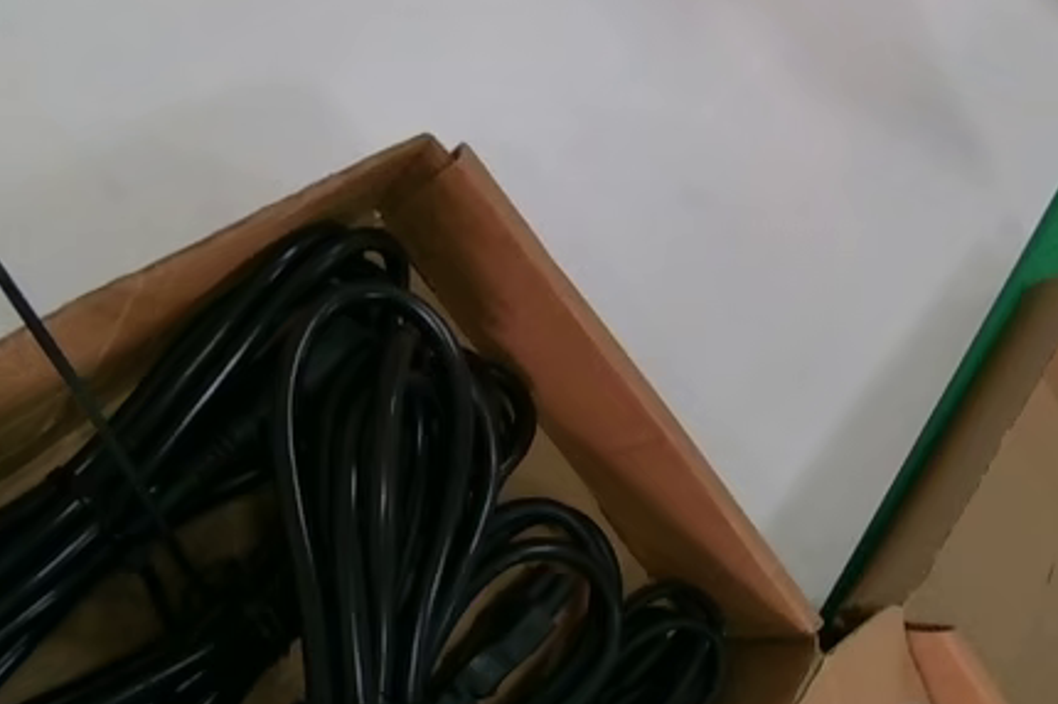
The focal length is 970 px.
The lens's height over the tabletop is twenty-seven centimetres.
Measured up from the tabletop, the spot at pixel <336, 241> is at three centimetres.
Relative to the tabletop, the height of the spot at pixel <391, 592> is five centimetres.
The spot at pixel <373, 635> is five centimetres above the tabletop.
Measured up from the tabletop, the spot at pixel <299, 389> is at four centimetres.
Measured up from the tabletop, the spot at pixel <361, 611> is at six centimetres.
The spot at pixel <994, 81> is zero centimetres above the tabletop.
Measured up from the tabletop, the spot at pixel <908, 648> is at three centimetres.
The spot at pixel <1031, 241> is zero centimetres above the tabletop.
